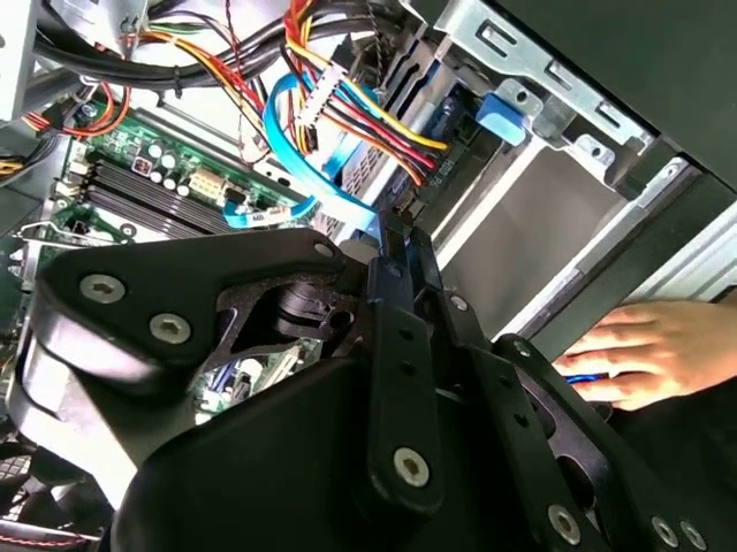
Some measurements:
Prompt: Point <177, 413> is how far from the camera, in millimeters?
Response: The camera is 72 mm from point <177, 413>.

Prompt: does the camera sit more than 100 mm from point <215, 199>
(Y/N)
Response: Y

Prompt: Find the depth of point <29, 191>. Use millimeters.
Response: The camera is 315 mm from point <29, 191>.

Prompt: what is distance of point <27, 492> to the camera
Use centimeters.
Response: Close to 30.6 cm.

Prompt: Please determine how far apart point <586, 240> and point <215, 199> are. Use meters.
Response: Somewhere around 0.236 m.

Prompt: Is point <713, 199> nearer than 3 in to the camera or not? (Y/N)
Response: N

